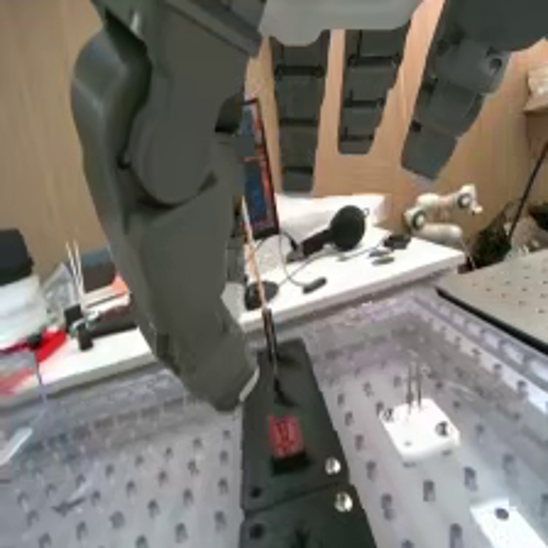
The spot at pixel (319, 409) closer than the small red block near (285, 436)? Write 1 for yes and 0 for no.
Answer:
0
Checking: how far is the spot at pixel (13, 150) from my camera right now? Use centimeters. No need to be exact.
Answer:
243 cm
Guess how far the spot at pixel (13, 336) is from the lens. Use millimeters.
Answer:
1082 mm
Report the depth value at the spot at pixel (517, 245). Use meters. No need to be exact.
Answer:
2.22 m
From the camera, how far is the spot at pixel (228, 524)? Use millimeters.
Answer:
198 mm
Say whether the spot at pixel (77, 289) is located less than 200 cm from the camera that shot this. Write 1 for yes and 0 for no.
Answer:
1
